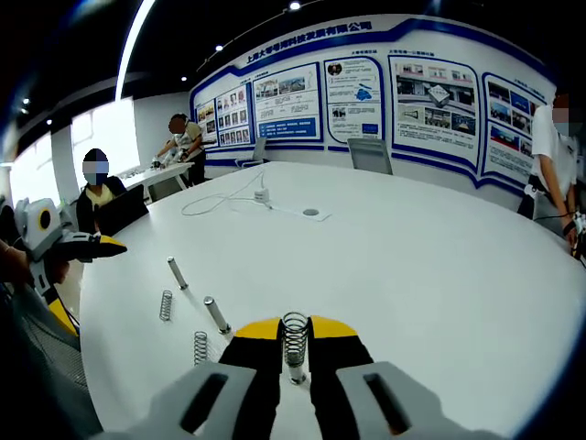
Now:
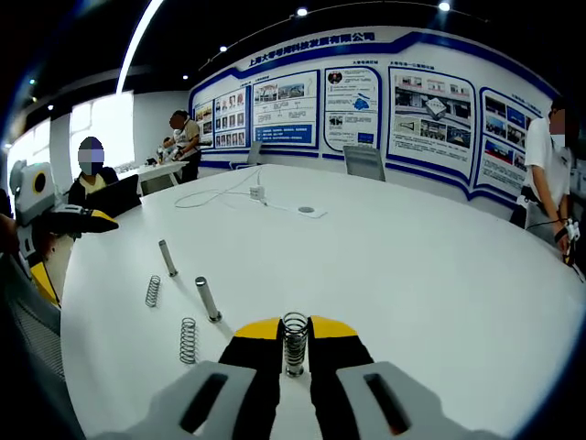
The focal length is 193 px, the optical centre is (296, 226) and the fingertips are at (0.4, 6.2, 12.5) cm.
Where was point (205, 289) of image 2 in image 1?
[213, 306]
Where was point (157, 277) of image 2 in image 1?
[168, 291]
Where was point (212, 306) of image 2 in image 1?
[221, 320]
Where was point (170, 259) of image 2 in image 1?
[180, 275]
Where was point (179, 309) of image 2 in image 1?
[192, 322]
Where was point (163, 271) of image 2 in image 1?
[174, 285]
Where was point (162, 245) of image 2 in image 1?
[171, 262]
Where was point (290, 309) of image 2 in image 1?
[291, 309]
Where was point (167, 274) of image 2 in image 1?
[178, 287]
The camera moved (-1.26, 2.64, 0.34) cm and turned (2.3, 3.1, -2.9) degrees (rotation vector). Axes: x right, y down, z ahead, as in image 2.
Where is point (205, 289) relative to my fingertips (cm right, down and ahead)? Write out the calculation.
Same point in image 1: (213, 306)
Lens distortion: too large to triangulate
Depth ≈ 16.3 cm
Right of the camera ≈ -8.7 cm
Down from the camera ≈ 6.0 cm
Offset = (right, down, depth) - fingertips = (-8.7, 6.0, 16.3) - (0.4, 6.2, 12.5) = (-9.1, -0.2, 3.8) cm
Between the fingers? no
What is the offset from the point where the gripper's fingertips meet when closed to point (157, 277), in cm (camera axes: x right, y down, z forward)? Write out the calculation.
Same point in image 1: (168, 291)
Lens distortion: too large to triangulate
Depth ≈ 22.3 cm
Right of the camera ≈ -20.6 cm
Down from the camera ≈ 7.4 cm
Offset = (right, down, depth) - fingertips = (-20.6, 7.4, 22.3) - (0.4, 6.2, 12.5) = (-21.0, 1.2, 9.8) cm
Between the fingers? no
